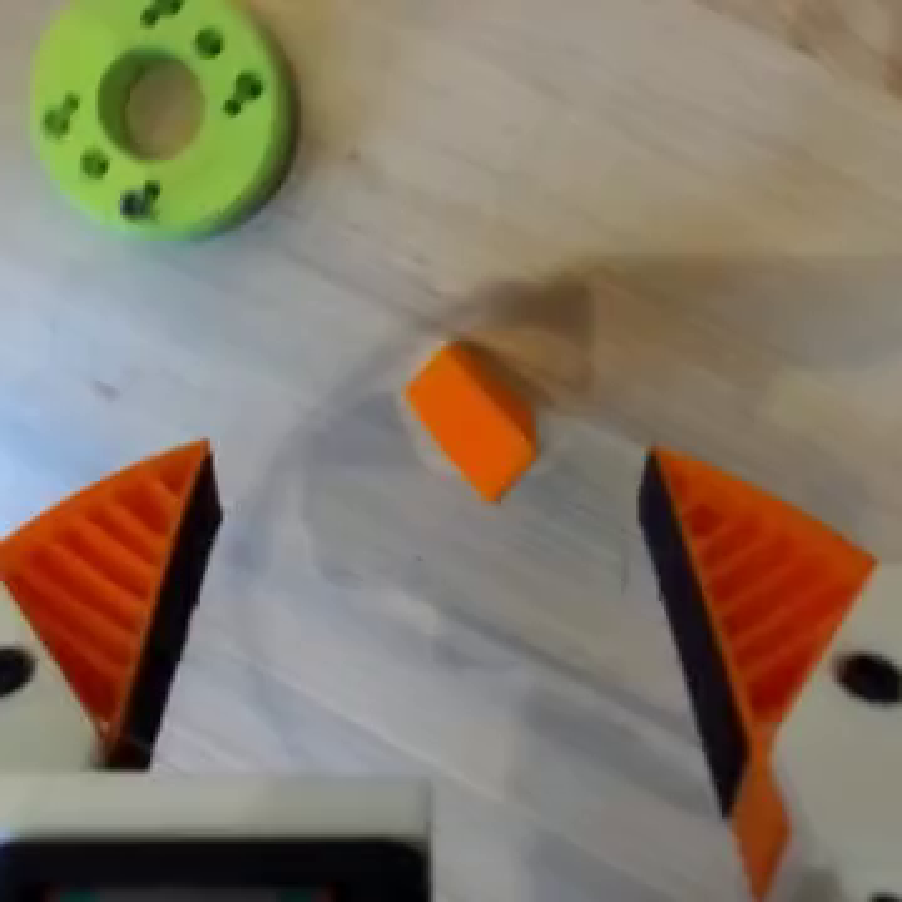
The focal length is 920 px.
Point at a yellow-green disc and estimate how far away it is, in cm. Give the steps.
Location: (181, 196)
Edge pixels: (33, 119), (291, 119)
Size in pixels = 291 - 33 = 258 px
Physical size ≈ 8.9 cm
Depth = focal length × physical size / size in pixels = 920 × 8.9 / 258 = 31.7 cm
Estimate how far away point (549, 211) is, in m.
0.318
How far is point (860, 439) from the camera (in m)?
0.318
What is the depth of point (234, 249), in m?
0.332
